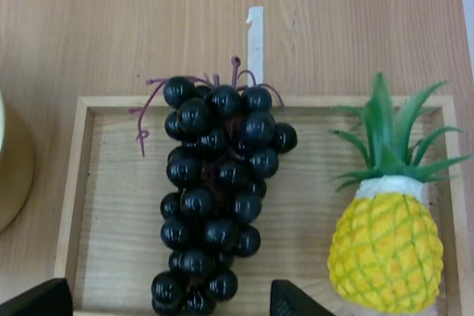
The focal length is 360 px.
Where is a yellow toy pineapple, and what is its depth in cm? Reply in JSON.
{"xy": [386, 249], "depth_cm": 17.6}
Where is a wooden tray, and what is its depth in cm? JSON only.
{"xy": [111, 250], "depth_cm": 25.2}
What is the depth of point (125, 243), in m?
0.25
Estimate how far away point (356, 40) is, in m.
0.27
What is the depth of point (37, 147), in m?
0.28
